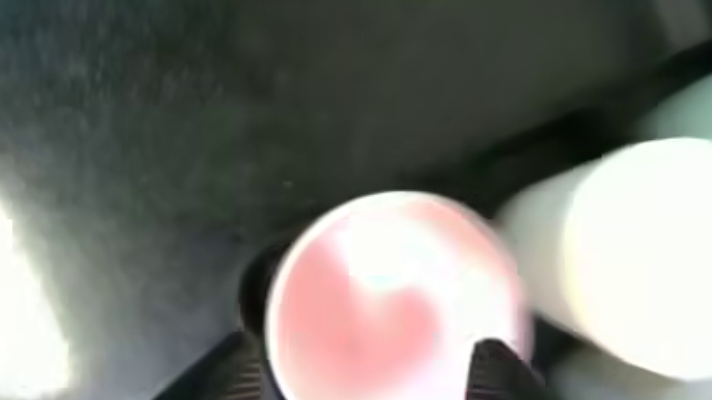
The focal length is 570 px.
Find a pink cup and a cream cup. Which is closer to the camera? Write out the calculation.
Pink cup: pixel (393, 323), depth ≈ 18.2 cm
Cream cup: pixel (656, 253), depth ≈ 20.8 cm
Compare the depths: 18.2 < 20.8
Answer: pink cup
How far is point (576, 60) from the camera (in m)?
0.291
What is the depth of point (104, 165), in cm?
23.6
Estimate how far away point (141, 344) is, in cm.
23.2
